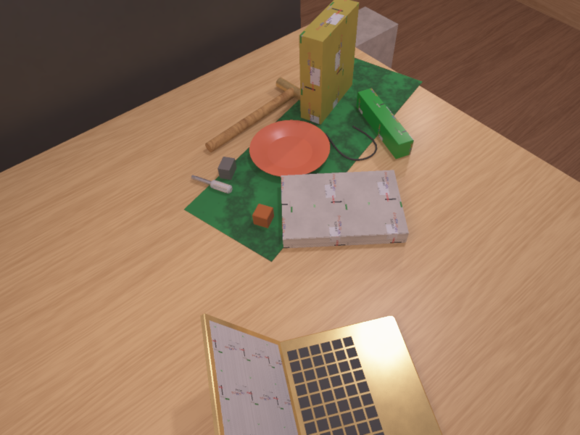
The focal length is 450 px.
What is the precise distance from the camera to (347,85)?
114.9 cm

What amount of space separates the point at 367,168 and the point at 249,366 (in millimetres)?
531

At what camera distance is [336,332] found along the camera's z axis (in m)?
0.760

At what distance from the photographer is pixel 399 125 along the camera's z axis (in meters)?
1.013

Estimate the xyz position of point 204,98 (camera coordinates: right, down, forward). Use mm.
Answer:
(-221, -309, 1170)

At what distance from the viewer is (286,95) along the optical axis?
1126 millimetres

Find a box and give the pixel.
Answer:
[327,59]

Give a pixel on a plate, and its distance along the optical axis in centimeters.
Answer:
(289, 148), 104.1 centimeters

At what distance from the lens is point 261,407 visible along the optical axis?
24.28 inches

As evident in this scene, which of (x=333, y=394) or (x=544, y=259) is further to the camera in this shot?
(x=544, y=259)

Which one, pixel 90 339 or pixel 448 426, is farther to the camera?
pixel 90 339

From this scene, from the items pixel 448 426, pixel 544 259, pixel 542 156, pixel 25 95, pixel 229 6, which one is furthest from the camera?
pixel 542 156

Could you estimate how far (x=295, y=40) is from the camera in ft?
4.314

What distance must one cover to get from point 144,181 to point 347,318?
0.539 metres

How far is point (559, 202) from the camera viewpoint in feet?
3.028

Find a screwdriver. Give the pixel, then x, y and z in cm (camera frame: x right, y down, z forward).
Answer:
(214, 184), at (-16.0, -7.0, 96.3)

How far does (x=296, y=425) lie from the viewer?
0.667 metres

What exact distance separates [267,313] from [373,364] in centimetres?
20.0

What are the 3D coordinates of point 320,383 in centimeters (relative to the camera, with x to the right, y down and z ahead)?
(4.8, 26.1, 70.9)

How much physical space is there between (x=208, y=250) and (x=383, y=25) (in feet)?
6.354
